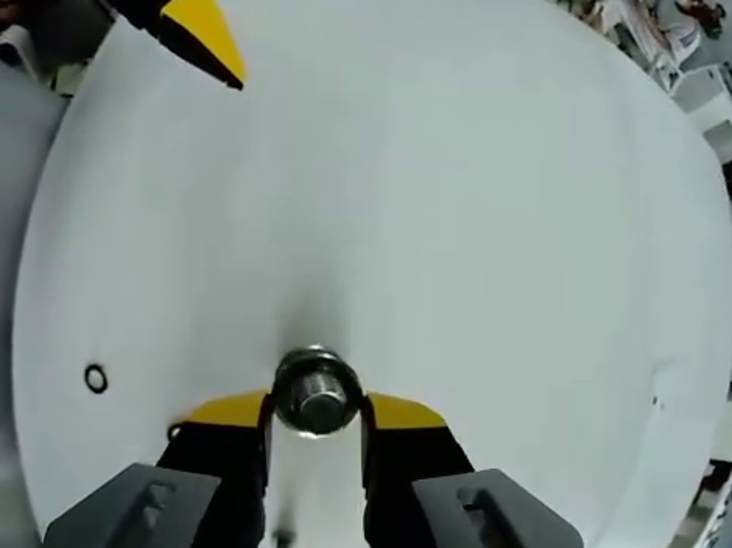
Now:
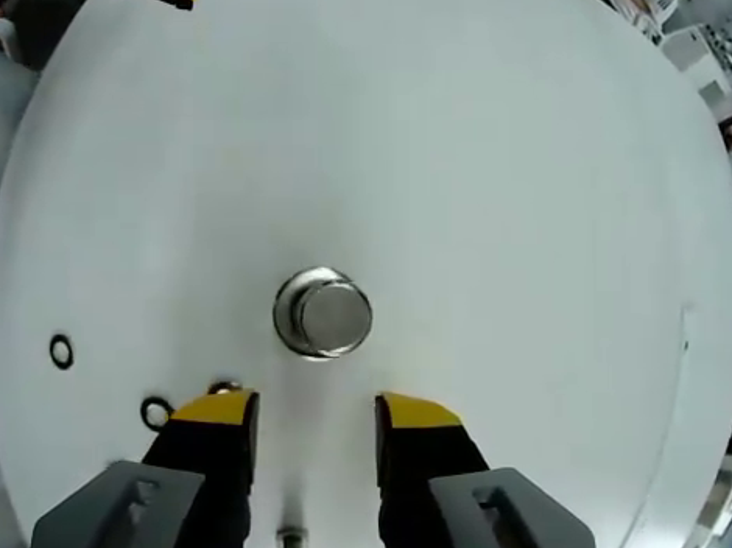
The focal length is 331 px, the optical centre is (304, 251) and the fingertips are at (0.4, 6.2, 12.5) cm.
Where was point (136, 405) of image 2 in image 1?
[162, 429]
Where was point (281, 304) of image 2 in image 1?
[281, 373]
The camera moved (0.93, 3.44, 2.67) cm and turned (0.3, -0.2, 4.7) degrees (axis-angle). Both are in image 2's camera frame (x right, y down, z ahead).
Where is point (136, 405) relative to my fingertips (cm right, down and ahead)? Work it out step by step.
In image 1: (162, 429)
Lens distortion: too large to triangulate
Estimated depth ~ 13.2 cm
Right of the camera ~ -8.1 cm
Down from the camera ~ 7.4 cm
From the fingertips = (right, down, depth) - fingertips = (-8.1, 7.4, 13.2) - (0.4, 6.2, 12.5) = (-8.5, 1.2, 0.7) cm
Between the fingers? no
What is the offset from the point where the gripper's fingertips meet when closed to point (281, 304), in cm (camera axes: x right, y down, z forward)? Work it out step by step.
In image 1: (281, 373)
Lens distortion: too large to triangulate
Estimated depth ~ 13.6 cm
Right of the camera = (x - centre x) * depth / focal length = (281 - 304) * 13.6 / 331 = -0.9 cm
Down from the camera = (y - centre y) * depth / focal length = (304 - 251) * 13.6 / 331 = 2.2 cm
From the fingertips = (right, down, depth) - fingertips = (-0.9, 2.2, 13.6) - (0.4, 6.2, 12.5) = (-1.3, -4.0, 1.1) cm
Between the fingers? no
